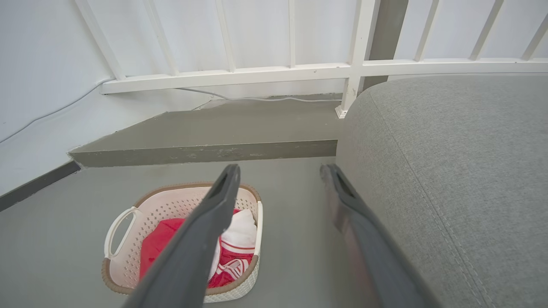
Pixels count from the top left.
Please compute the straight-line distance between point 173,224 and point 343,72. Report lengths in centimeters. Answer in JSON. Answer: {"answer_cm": 65.4}
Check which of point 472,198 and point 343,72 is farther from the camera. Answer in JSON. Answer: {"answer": "point 343,72"}
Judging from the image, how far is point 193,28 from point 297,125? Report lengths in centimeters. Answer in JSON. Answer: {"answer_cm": 56.3}
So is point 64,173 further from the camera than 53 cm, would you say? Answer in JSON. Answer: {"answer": true}
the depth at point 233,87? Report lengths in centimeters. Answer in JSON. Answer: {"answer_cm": 93.5}
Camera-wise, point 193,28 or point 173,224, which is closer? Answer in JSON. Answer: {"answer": "point 173,224"}
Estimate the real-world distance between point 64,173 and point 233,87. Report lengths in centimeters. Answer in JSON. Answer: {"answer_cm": 72.6}
